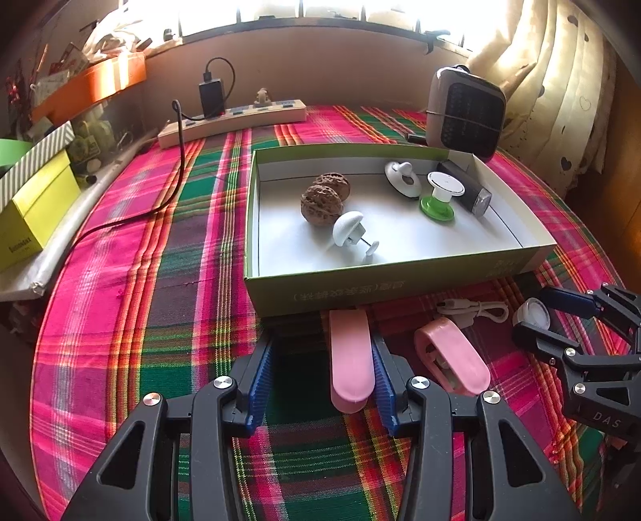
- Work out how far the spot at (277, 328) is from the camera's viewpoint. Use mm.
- About 130 mm from the camera.
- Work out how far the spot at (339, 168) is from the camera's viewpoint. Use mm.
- About 219 mm from the camera.
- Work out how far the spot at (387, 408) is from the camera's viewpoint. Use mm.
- About 73 mm from the camera.
